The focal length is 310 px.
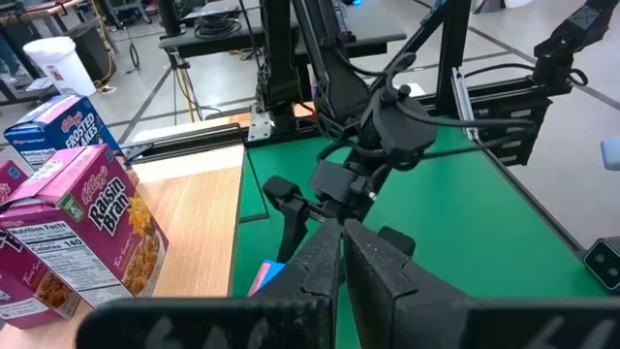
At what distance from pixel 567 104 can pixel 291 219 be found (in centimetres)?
288.7

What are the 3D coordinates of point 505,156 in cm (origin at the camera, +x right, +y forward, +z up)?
(49.1, 79.5, 5.3)

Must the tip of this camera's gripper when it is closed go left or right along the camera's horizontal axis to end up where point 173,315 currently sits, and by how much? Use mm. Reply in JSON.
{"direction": "left", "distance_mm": 26}

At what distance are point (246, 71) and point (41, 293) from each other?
3.547m

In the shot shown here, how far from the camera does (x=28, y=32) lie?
3.412 m

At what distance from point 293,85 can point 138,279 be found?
454 millimetres

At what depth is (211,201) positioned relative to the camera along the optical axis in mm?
355

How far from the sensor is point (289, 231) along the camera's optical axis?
14.31 inches

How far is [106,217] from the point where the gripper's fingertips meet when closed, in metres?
0.203

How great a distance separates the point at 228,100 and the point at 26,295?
9.685 feet

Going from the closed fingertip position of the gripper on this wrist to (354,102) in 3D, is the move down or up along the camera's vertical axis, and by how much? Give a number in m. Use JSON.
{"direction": "up", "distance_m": 0.114}

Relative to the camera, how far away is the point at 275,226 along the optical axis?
1.686 ft

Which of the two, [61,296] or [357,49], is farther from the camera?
[357,49]

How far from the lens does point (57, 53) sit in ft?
10.416

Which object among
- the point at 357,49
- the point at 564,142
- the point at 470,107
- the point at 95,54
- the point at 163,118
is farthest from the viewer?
the point at 95,54

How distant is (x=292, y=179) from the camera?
23.58 inches

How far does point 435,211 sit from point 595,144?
2.228 m

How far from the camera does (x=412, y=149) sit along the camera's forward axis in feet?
1.009

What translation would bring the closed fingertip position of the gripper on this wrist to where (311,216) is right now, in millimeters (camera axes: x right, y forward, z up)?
(-12, 262, -27)

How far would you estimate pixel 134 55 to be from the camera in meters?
4.270

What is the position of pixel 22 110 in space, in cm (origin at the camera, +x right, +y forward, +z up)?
(-313.8, 336.5, 72.9)

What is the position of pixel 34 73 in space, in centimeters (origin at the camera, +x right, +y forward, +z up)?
(-319.7, 357.1, 119.6)

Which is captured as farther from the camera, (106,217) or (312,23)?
(312,23)

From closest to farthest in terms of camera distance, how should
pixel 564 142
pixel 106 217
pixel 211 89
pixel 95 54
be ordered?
pixel 106 217 < pixel 564 142 < pixel 211 89 < pixel 95 54

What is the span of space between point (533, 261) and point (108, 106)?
381.0 centimetres

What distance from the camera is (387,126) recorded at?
1.026ft
